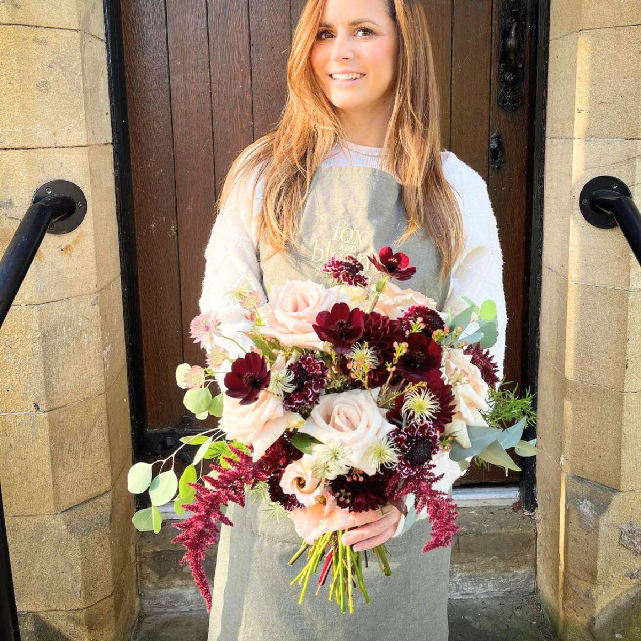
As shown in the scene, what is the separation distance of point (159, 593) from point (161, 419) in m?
0.61

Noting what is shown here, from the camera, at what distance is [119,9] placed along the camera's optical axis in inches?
98.0

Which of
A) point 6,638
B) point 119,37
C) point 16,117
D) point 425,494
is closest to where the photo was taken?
point 425,494

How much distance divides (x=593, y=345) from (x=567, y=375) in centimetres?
13

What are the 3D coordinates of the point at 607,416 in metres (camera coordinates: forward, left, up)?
(2.37, -0.88, -0.29)

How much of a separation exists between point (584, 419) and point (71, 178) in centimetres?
170

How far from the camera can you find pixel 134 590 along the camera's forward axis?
2.68 metres

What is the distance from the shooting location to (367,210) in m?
1.75

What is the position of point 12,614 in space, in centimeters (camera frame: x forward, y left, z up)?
(179, 71, -68)

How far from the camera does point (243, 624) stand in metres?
1.67

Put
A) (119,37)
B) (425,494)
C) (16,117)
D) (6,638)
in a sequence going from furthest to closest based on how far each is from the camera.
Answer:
(119,37), (16,117), (6,638), (425,494)

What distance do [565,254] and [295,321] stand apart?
4.89 feet

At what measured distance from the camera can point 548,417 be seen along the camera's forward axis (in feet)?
8.54

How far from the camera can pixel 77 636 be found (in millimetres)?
2393

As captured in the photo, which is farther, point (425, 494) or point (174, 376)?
point (174, 376)

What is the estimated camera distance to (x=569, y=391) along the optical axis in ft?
7.97

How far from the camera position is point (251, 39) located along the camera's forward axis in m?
2.56

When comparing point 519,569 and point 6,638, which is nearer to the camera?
point 6,638

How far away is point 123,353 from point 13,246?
71 cm

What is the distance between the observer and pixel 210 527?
125 centimetres

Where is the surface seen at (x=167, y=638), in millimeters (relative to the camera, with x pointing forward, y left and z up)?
(2607, 514, -1069)

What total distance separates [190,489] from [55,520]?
1094 mm

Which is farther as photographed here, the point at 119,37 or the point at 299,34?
the point at 119,37
